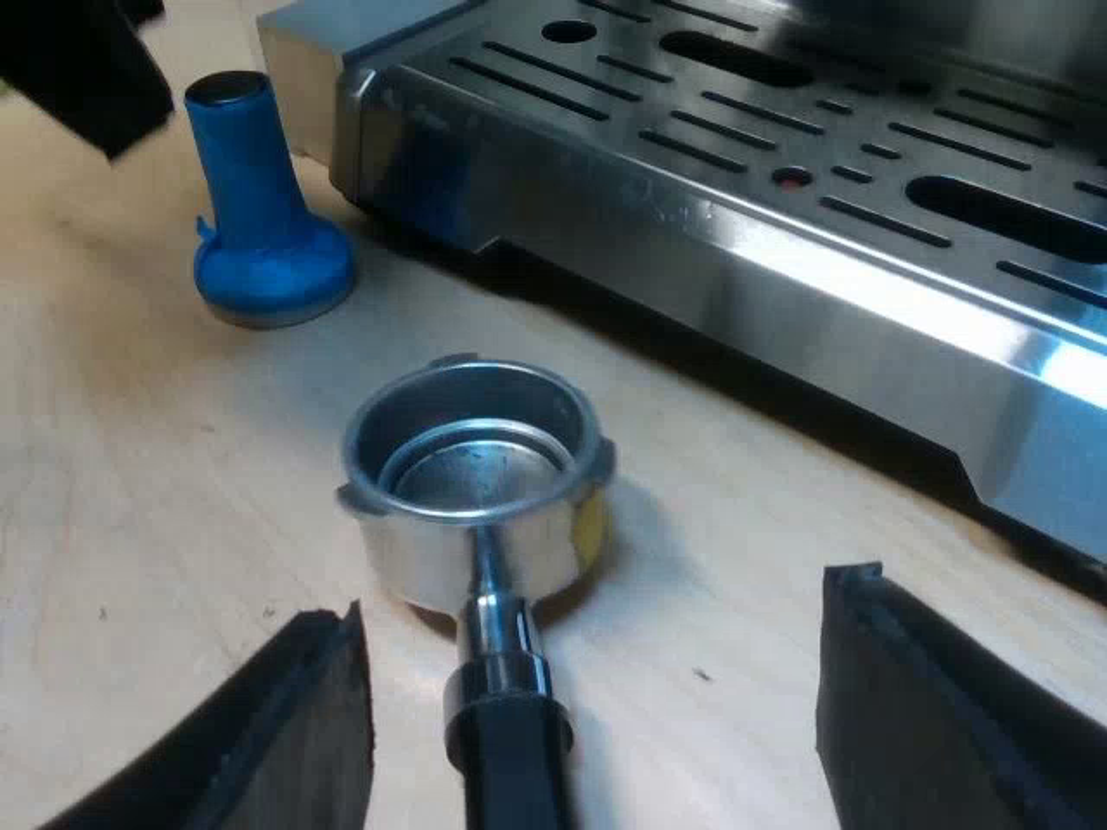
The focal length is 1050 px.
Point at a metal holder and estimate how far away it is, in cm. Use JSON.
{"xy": [471, 476], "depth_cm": 26.7}
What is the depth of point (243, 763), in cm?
8.3
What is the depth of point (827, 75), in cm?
33.4
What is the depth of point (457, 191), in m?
0.333
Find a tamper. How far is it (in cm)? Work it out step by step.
Location: (260, 199)
Opposite edges: (265, 74), (277, 327)
Span in pixels = √((277 - 265)² + (327 - 74)²) = 253 px
Real span ≈ 7.6 cm
Depth = focal length · real span / span in pixels = 1050 · 7.6 / 253 = 31.5 cm
